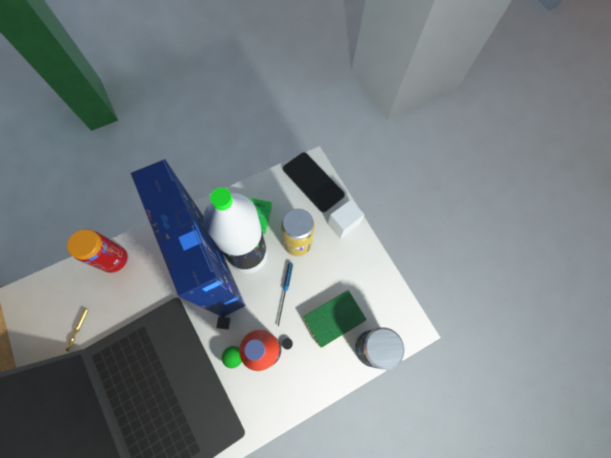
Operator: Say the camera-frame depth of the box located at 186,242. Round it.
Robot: around 19 in
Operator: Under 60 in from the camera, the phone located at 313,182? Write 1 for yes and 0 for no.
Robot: 1
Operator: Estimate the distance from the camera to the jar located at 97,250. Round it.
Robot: around 26 in
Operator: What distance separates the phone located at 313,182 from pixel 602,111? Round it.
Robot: around 73 in
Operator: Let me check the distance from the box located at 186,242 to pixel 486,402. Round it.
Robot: around 53 in
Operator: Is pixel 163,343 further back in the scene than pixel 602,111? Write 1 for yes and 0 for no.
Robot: 0
